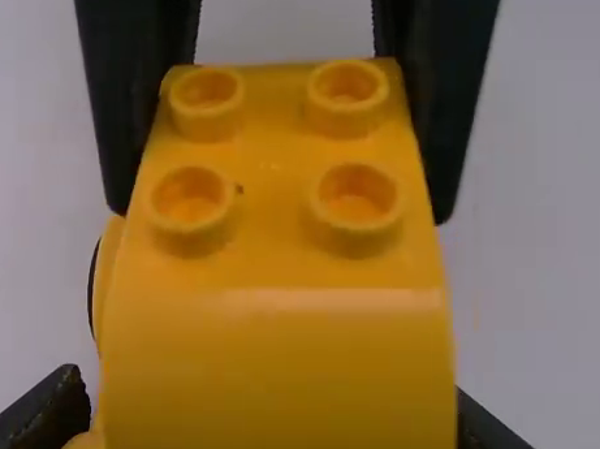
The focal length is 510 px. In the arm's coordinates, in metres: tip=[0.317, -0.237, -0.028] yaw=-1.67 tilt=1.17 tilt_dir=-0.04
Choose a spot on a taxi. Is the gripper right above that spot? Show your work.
Taxi: pixel (281, 393)
Going straight down, the gripper lands at: (237, 394)
Offset right in the picture ≈ 0.011 m
Offset up in the picture ≈ -0.017 m
Picture right, in the arm's axes = (cos(yaw), sin(yaw)) = (cos(-1.67), sin(-1.67)) = (-0.099, -0.995)
Picture up, in the arm's axes = (-sin(yaw), cos(yaw)) = (0.995, -0.099)
Move = offset right * picture right + offset up * picture up = 0.011 * (-0.099, -0.995) + (-0.017) * (0.995, -0.099) = (-0.018, -0.009) m
New position = tip + move = (0.317, -0.237) + (-0.018, -0.009) = (0.299, -0.246) m
Length of the move = sqrt((-0.018)^2 + (-0.009)^2) = 0.02012 m
Lined up (within 0.02 m)? 0.02012 >= 0.02, so no
